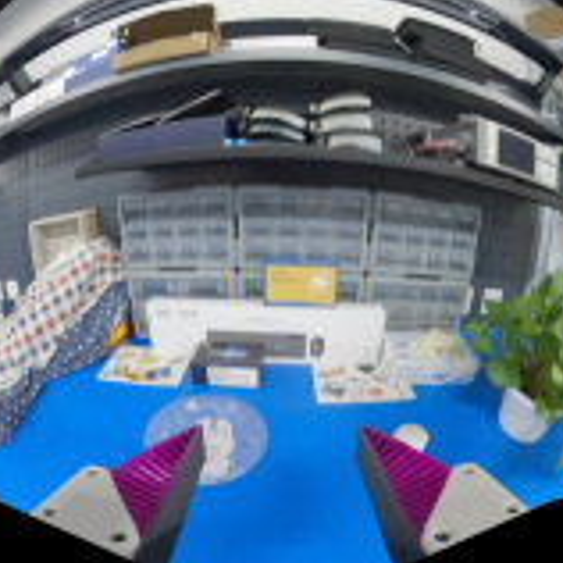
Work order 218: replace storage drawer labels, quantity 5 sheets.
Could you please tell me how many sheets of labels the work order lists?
5 sheets
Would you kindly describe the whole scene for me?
A gripper with two magenta, ridged fingers reaches over a bright blue work surface. Boxes, flat printed cards, patterned fabric and some greenery sit around the surface. Behind them are clear storage drawers and dark shelves holding assorted items.
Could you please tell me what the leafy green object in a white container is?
It is a potted plant.
As seen in the photo, which lies farther from the camera: the blue tabletop at (286, 511) or the round pale-blue mouse mat at (244, 440)?
the round pale-blue mouse mat
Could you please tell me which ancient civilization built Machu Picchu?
Machu Picchu was built by the Inca civilization.
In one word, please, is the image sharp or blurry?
Blurry
